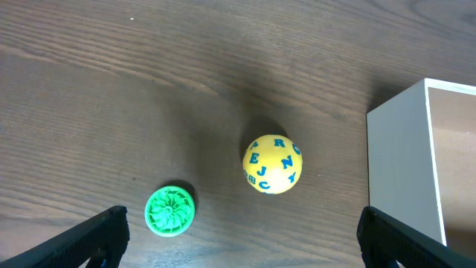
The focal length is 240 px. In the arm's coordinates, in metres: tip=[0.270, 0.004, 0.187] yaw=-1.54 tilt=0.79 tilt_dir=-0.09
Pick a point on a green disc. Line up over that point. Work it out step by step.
Green disc: pixel (169, 213)
Spot straight below the gripper: (217, 217)
Error right in the picture ≈ -0.051 m
Error up in the picture ≈ 0.005 m
Picture right, in the arm's axes = (cos(yaw), sin(yaw)) = (cos(-1.54), sin(-1.54)) = (0.031, -1.000)
Picture up, in the arm's axes = (-sin(yaw), cos(yaw)) = (1.000, 0.031)
Move = error right × picture right + error up × picture up = -0.051 × (0.031, -1.000) + 0.005 × (1.000, 0.031) = (0.003, 0.051) m
New position = tip + move = (0.270, 0.004) + (0.003, 0.051) = (0.273, 0.055) m
Length of the move = √(0.003² + 0.051²) = 0.051 m
Lined up to begin with (within 0.02 m)? 0.051 ≥ 0.02, so no
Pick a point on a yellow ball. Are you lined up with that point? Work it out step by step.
Yellow ball: pixel (273, 156)
Spot straight below the gripper: (217, 217)
Error right in the picture ≈ 0.051 m
Error up in the picture ≈ 0.059 m
Picture right, in the arm's axes = (cos(yaw), sin(yaw)) = (cos(-1.54), sin(-1.54)) = (0.031, -1.000)
Picture up, in the arm's axes = (-sin(yaw), cos(yaw)) = (1.000, 0.031)
Move = error right × picture right + error up × picture up = 0.051 × (0.031, -1.000) + 0.059 × (1.000, 0.031) = (0.061, -0.049) m
New position = tip + move = (0.270, 0.004) + (0.061, -0.049) = (0.331, -0.045) m
Length of the move = √(0.061² + (-0.049)²) = 0.078 m
Lined up (within 0.02 m)? 0.078 ≥ 0.02, so no
